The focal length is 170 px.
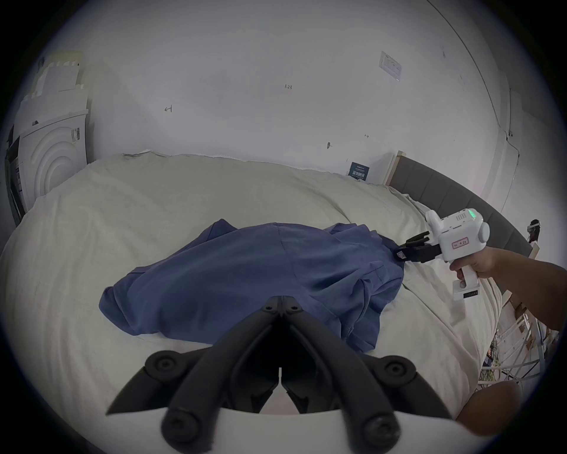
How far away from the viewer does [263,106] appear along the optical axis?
74.9cm

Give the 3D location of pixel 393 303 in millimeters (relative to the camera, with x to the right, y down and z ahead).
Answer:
(197, 135, 239)

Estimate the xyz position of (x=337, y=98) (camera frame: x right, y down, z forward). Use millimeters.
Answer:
(326, -782, 786)

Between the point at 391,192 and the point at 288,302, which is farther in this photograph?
the point at 391,192

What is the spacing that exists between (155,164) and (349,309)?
768 mm

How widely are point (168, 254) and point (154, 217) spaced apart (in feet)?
0.383

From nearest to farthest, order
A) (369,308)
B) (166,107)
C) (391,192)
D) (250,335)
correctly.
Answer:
(250,335), (369,308), (166,107), (391,192)

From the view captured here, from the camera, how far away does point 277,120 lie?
0.811 meters

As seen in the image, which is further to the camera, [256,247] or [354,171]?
[354,171]

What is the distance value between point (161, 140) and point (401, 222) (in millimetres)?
1260

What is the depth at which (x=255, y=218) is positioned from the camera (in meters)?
0.357

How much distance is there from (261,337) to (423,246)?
37.6 centimetres

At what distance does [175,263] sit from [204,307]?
69mm

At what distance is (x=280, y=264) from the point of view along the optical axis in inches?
8.81

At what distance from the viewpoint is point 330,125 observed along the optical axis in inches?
34.82

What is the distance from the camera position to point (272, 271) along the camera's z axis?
210mm

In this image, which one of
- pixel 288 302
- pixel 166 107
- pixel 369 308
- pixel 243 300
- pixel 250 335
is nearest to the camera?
pixel 250 335

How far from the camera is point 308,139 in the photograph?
2.995 ft

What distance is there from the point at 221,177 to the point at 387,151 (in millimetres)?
1216

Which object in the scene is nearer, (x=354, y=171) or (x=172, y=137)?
(x=172, y=137)

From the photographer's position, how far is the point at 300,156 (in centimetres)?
96.0

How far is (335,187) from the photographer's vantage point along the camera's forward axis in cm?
70.0

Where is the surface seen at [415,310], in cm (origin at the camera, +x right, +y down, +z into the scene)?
(25.2, 15.7, 22.8)
